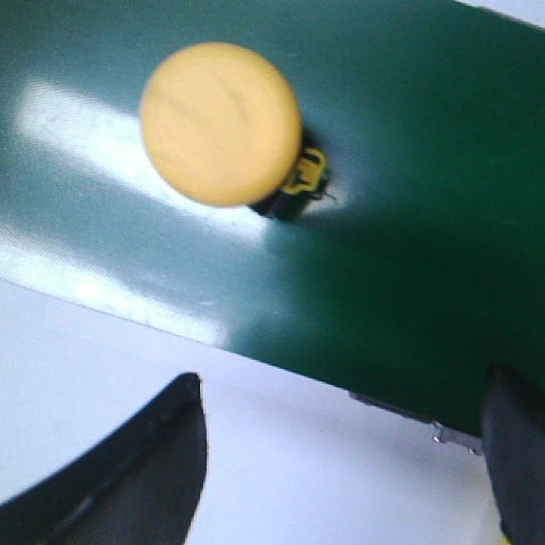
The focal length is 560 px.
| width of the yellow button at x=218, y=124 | 4.0 centimeters. |
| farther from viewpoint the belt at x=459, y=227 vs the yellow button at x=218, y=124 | The belt. |
